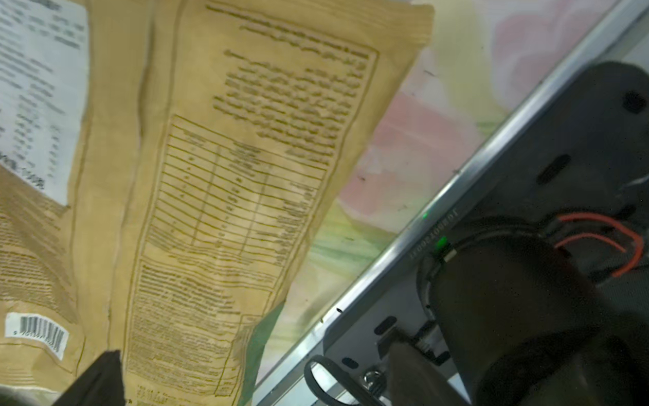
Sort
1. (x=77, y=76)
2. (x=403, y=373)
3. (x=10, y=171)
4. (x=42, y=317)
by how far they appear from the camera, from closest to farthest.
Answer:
(x=403, y=373)
(x=77, y=76)
(x=10, y=171)
(x=42, y=317)

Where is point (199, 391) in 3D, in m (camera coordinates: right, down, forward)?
(-0.077, 0.106, 0.207)

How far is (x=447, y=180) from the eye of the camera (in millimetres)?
199

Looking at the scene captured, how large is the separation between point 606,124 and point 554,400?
0.12 m

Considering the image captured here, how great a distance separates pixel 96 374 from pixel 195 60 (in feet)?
0.31

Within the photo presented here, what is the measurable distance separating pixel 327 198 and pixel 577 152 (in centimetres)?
11.2

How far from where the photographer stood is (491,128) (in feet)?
0.61

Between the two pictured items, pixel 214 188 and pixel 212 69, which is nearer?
pixel 212 69

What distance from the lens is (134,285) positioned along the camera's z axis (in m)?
0.16

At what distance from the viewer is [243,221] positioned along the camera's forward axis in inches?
5.91

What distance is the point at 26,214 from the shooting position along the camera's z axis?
0.517ft

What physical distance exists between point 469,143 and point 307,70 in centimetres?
10.2

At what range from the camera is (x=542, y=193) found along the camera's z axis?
188 millimetres

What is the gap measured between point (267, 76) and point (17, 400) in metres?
0.32

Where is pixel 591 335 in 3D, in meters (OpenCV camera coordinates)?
(0.085, 0.040, 0.138)

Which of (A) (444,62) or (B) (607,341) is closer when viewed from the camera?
(B) (607,341)

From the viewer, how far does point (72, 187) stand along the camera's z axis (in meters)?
0.14

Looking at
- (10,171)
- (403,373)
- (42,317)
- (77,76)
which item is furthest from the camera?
(42,317)

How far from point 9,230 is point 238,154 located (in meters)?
0.16

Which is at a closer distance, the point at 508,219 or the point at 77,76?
the point at 77,76

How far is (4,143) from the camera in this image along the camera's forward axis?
138 millimetres

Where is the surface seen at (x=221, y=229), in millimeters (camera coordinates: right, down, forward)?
(-46, 11, 150)

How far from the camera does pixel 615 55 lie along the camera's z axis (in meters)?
0.16
